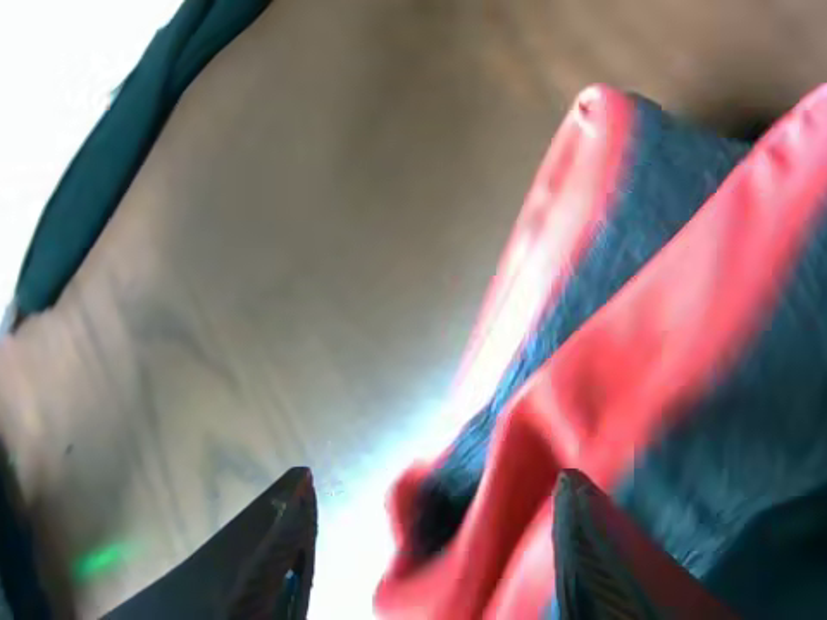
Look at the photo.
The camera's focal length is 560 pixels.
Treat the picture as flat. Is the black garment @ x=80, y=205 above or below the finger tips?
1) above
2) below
1
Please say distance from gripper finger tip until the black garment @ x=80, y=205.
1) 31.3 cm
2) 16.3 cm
1
